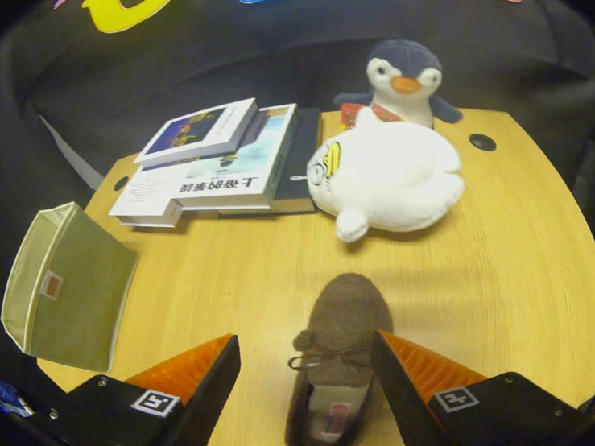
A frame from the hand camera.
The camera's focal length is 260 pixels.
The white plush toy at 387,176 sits 10.3 inches from the camera.
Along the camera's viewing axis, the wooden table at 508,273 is 9.6 inches out.
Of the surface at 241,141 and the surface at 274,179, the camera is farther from the surface at 241,141.
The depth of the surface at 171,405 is 2.3 inches.
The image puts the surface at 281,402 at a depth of 8.9 inches.
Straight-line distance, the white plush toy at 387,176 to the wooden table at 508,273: 8.2 inches.
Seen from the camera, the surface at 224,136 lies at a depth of 15.7 inches.
